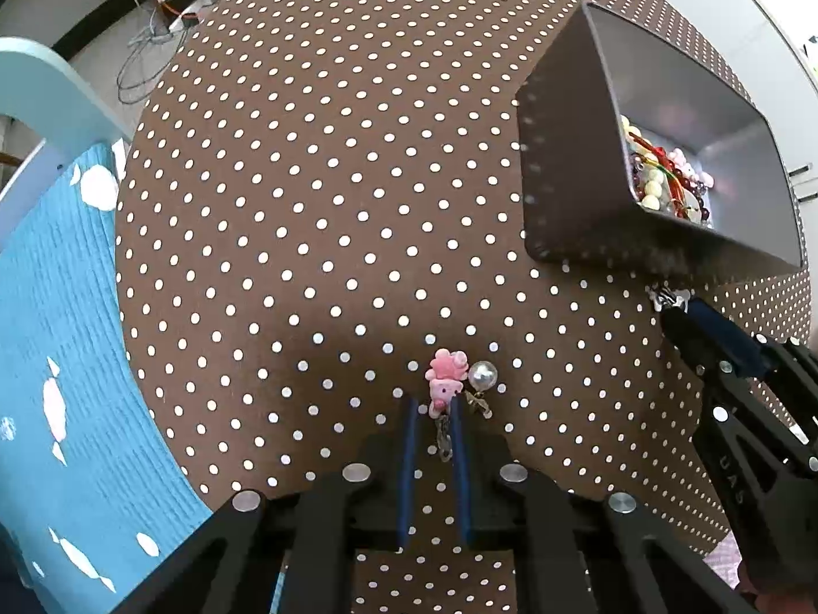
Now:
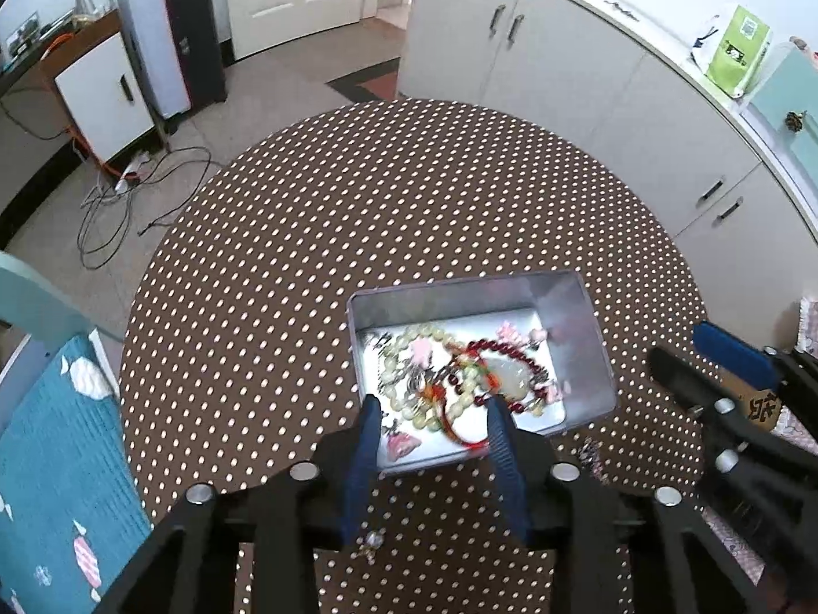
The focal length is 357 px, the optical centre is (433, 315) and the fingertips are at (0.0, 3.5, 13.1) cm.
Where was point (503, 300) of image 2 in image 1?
[673, 129]
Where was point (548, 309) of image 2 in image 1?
[717, 160]
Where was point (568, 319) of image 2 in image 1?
[744, 172]
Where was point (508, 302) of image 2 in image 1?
[677, 135]
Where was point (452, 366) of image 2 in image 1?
[636, 160]
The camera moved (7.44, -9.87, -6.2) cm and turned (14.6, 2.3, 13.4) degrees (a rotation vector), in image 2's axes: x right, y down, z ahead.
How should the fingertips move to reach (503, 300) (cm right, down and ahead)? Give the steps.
In image 1: (673, 129)
Lens distortion: too large to triangulate
Estimated depth ≈ 23.9 cm
Right of the camera = (x - centre x) · depth / focal length = (503 - 433) · 23.9 / 357 = 4.7 cm
Down from the camera = (y - centre y) · depth / focal length = (300 - 315) · 23.9 / 357 = -1.0 cm
Offset = (right, down, depth) - fingertips = (4.7, -1.0, 23.9) - (0.0, 3.5, 13.1) = (4.7, -4.5, 10.8) cm
Would closing now pinch that exact spot? no
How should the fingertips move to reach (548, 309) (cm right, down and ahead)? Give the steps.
In image 1: (717, 160)
Lens distortion: too large to triangulate
Estimated depth ≈ 25.5 cm
Right of the camera ≈ 8.5 cm
Down from the camera ≈ -0.4 cm
Offset = (right, down, depth) - fingertips = (8.5, -0.4, 25.5) - (0.0, 3.5, 13.1) = (8.5, -3.9, 12.4) cm
Would closing now pinch that exact spot? no
